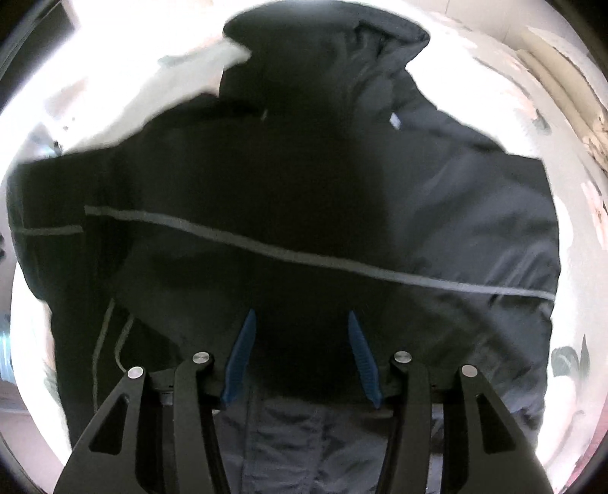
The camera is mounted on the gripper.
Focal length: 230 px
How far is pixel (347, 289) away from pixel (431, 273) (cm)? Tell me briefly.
A string stretched from pixel (347, 289) to pixel (431, 273) would measure 5.9 centimeters.
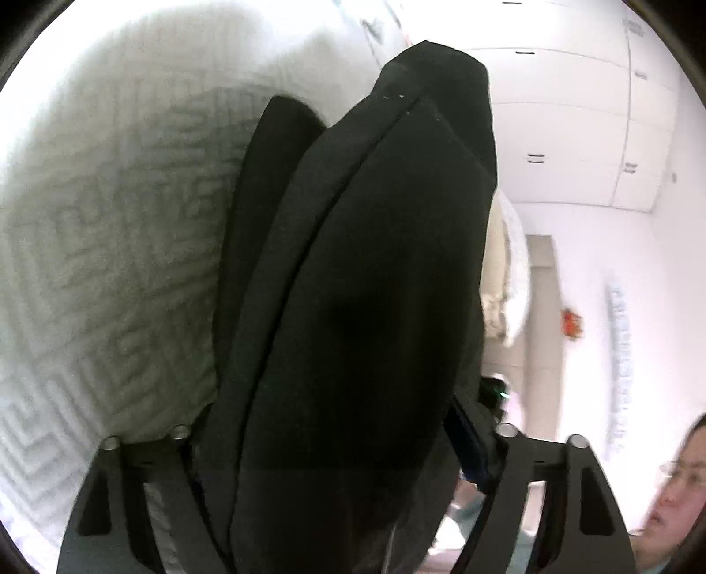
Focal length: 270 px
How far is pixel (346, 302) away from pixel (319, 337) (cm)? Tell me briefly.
A string stretched from pixel (346, 302) to pixel (319, 337) would measure 1.2 centimeters.
